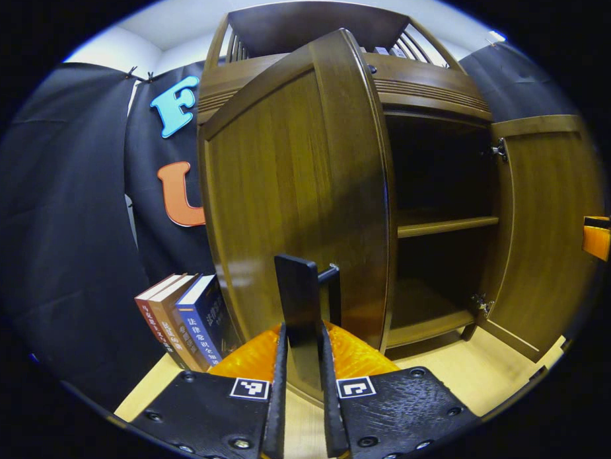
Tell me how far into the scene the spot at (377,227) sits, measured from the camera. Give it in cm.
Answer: 12.0 cm
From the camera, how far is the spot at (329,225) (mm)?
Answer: 143 mm
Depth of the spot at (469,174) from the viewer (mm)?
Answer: 355 mm
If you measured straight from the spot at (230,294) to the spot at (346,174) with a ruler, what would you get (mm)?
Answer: 281 mm
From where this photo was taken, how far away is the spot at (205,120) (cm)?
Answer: 24.7 cm
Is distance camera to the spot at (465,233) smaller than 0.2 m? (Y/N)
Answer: N
